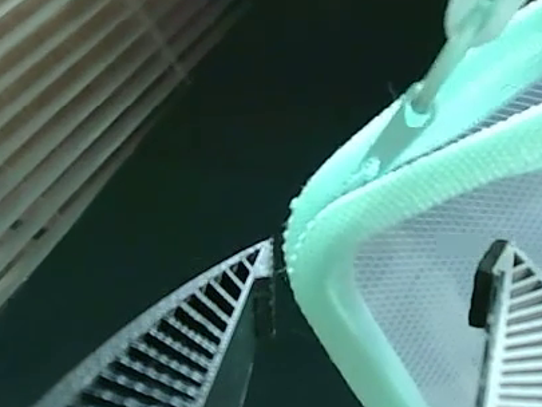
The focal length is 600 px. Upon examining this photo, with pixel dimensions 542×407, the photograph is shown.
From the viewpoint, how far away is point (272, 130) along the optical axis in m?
0.545

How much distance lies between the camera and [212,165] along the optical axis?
1.814 feet

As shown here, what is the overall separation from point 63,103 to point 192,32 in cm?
18.1

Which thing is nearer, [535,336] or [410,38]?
[535,336]

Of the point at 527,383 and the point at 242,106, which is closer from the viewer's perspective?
the point at 527,383

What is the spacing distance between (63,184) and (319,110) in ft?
0.872

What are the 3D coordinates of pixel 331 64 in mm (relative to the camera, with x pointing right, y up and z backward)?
(57, 133, -569)

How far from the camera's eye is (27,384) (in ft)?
1.534

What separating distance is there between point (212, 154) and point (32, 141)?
0.565 ft

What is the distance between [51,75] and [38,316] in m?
0.230

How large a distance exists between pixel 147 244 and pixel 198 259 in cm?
6.3

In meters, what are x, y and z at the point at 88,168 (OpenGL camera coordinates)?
(-0.182, 0.036, -0.628)

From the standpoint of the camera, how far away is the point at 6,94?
57.1cm

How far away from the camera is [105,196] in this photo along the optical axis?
0.596 m

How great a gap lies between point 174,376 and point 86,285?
441 mm

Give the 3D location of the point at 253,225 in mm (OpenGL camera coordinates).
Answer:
(-13, -17, -470)

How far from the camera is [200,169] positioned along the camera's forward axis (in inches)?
21.95

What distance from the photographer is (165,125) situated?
2.100 ft

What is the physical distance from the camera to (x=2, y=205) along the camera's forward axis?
22.55 inches

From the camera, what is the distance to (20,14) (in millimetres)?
574
